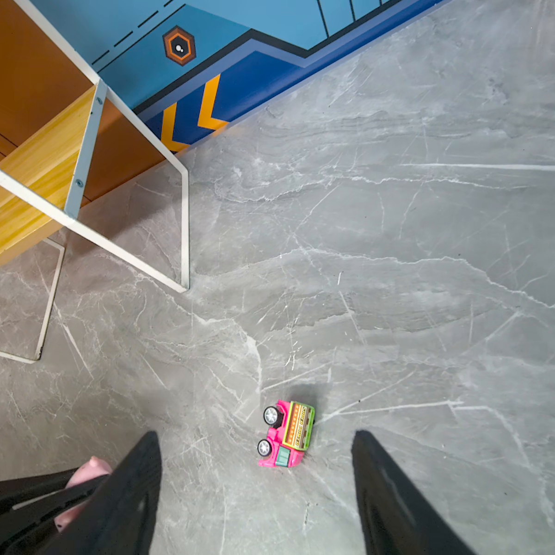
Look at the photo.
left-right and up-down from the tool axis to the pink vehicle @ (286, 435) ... 25mm right and 124mm down.
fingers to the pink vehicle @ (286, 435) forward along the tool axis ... 95mm.
